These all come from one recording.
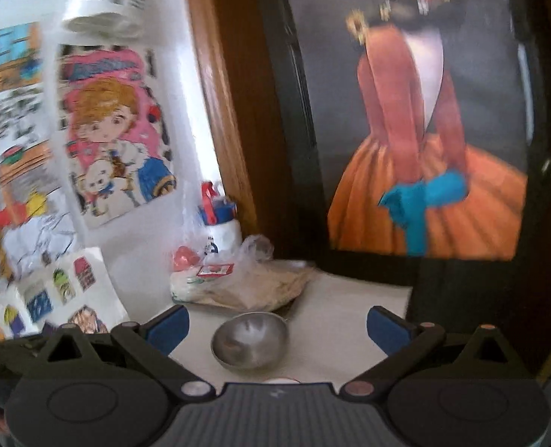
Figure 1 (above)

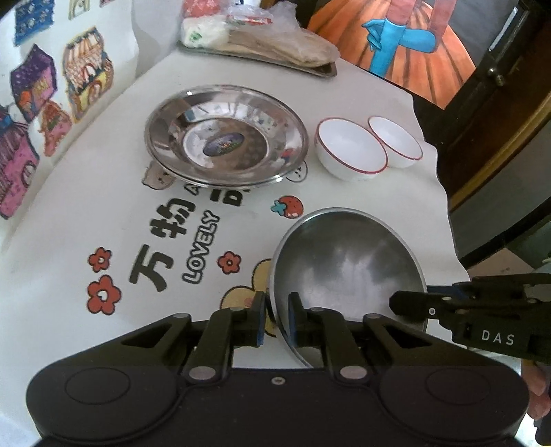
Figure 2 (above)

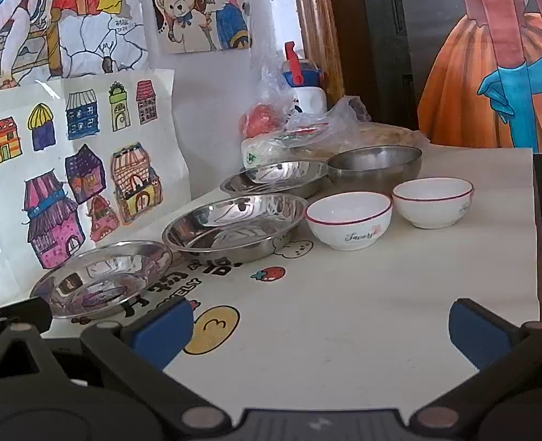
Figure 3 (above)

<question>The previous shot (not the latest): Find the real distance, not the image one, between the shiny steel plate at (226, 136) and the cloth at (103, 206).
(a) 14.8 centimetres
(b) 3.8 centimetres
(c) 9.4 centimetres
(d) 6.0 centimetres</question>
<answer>a</answer>
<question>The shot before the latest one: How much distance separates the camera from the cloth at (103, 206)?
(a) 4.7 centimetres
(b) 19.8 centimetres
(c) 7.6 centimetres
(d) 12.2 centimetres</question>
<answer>b</answer>
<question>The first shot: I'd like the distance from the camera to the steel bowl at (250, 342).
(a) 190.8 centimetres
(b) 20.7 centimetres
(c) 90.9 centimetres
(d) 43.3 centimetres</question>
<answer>d</answer>
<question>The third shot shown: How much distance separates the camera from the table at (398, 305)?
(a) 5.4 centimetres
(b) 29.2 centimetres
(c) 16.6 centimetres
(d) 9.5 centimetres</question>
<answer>b</answer>
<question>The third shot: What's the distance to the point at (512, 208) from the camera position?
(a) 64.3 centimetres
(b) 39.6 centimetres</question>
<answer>b</answer>
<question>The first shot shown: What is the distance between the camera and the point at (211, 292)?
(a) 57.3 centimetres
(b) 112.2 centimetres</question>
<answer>a</answer>
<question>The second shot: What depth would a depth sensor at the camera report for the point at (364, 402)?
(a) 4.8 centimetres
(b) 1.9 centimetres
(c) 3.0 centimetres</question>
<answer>a</answer>
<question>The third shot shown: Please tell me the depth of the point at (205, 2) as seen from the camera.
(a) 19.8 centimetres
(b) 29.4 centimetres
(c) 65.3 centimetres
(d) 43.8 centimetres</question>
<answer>c</answer>
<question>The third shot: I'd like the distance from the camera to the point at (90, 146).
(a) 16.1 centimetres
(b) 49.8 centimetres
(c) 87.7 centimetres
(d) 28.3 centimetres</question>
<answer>b</answer>
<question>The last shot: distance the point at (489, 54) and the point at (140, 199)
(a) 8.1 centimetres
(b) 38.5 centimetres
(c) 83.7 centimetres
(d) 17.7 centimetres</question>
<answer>c</answer>
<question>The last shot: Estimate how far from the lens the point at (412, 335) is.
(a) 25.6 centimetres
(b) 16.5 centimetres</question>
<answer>a</answer>
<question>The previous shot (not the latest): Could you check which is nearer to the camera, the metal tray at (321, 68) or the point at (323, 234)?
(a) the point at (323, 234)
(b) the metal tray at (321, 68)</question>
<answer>a</answer>
